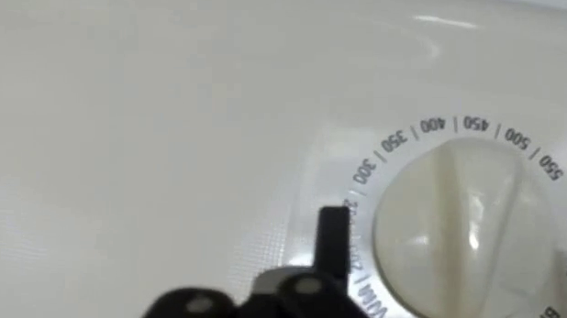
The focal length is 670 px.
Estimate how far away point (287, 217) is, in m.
0.192
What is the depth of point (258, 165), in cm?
19.5
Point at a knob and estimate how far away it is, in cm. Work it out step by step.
Location: (464, 244)
Edge pixels: (378, 265), (547, 205)
Apparent size = sqrt((547 - 378)^2 + (265 - 205)^2) = 179 px
Actual size: about 5.1 cm
Depth = focal length * actual size / apparent size = 670 * 5.1 / 179 = 19.1 cm
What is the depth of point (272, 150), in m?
0.197
